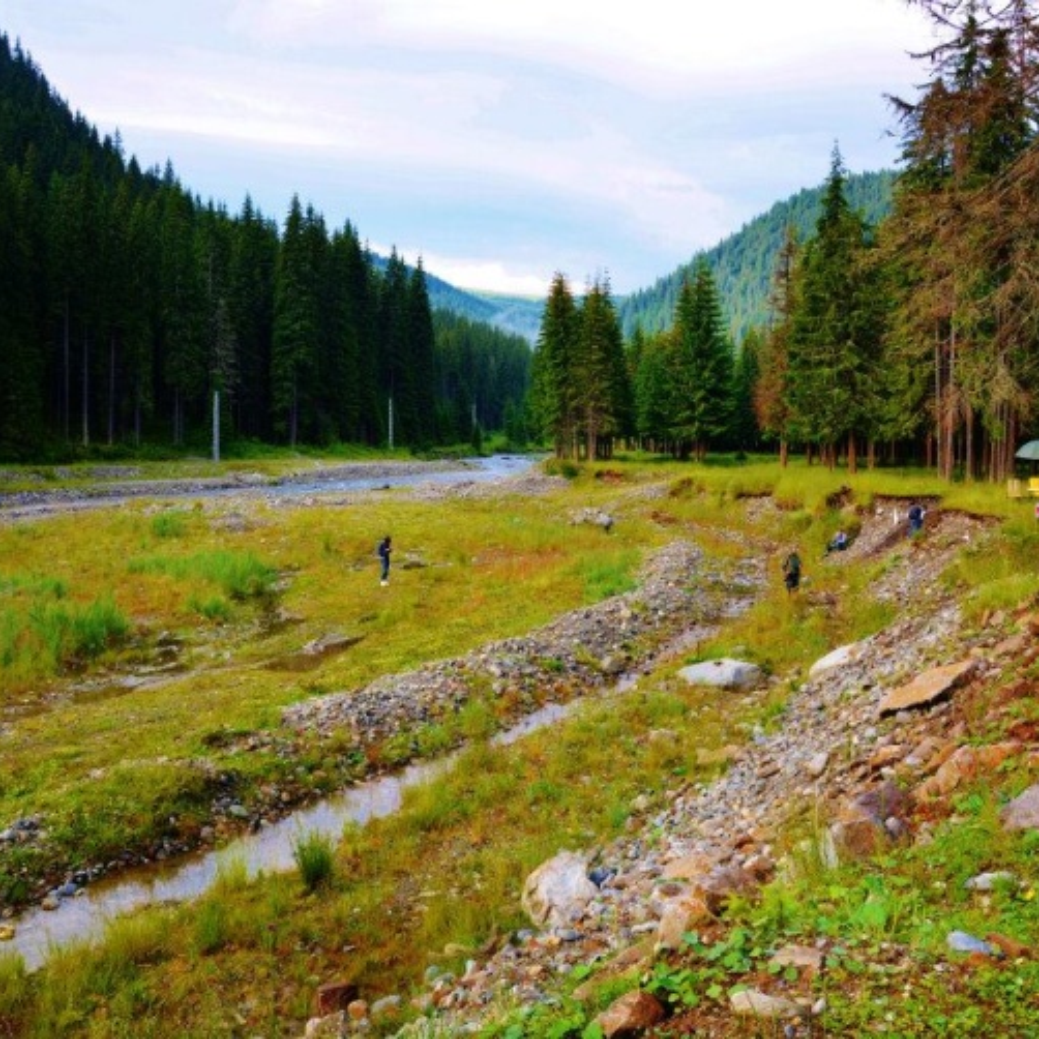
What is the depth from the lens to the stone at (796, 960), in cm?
520.5
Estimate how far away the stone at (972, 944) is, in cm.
504.7
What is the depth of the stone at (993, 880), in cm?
584.4
